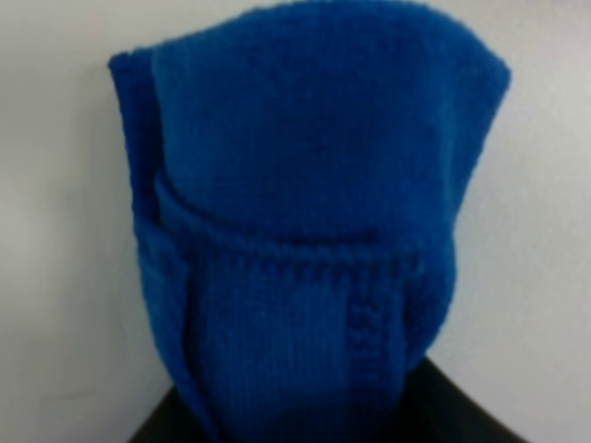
<question>What's the depth of the spot at pixel (88, 221) in this frame?
(A) 3.8 inches
(B) 5.3 inches</question>
<answer>B</answer>
<question>Find the distance between the spot at pixel (89, 213) and the camera.
(A) 33.7 inches
(B) 9.8 inches
(C) 18.2 inches
(D) 5.3 inches</question>
<answer>D</answer>
<question>Along the viewing direction, how far away is the spot at pixel (86, 229)?
(A) 1.3 inches
(B) 5.3 inches
(C) 10.8 inches
(D) 2.6 inches</question>
<answer>B</answer>
<question>Range to the spot at pixel (82, 235)?
(A) 5.3 inches
(B) 11.6 inches</question>
<answer>A</answer>
<question>What's the as-the-crow-flies distance from the spot at pixel (92, 143) to the spot at pixel (86, 229)? Use inches.</question>
<answer>0.8 inches.</answer>
<question>Please tell me the depth of the spot at pixel (92, 143) as seen from the camera.
(A) 2.6 inches
(B) 5.2 inches</question>
<answer>B</answer>
<question>What depth would a depth sensor at the camera report for the spot at pixel (53, 118)?
(A) 5.1 inches
(B) 0.7 inches
(C) 1.4 inches
(D) 2.7 inches</question>
<answer>A</answer>
